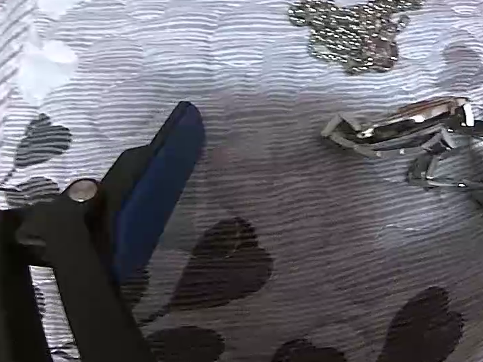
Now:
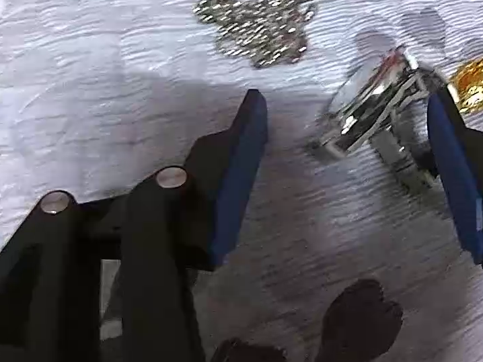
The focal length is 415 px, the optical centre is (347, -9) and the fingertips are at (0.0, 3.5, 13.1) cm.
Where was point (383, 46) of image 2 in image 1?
[470, 61]
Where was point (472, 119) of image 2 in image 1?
out of view
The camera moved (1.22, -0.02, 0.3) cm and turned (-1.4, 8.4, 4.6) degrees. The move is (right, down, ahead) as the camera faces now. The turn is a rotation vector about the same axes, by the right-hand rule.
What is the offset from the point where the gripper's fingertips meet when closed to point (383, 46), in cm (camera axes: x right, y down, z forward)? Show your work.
Same point in image 1: (470, 61)
Lens distortion: too large to triangulate
Depth by eye ≈ 15.7 cm
Right of the camera = (x − centre x) × depth / focal length = (383 − 347) × 15.7 / 415 = 1.4 cm
Down from the camera = (y − centre y) × depth / focal length = (46 − (-9)) × 15.7 / 415 = 2.1 cm
Offset = (right, down, depth) − fingertips = (1.4, 2.1, 15.7) − (0.0, 3.5, 13.1) = (1.4, -1.4, 2.6) cm
Between the fingers? no
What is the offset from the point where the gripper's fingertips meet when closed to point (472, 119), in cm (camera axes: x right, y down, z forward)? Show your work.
Same point in image 1: out of view, so can't triangulate
Depth by eye ≈ 14.5 cm
Right of the camera ≈ 4.7 cm
Down from the camera ≈ 4.8 cm
Offset = (right, down, depth) − fingertips = (4.7, 4.8, 14.5) − (0.0, 3.5, 13.1) = (4.7, 1.3, 1.4) cm
Between the fingers? maybe
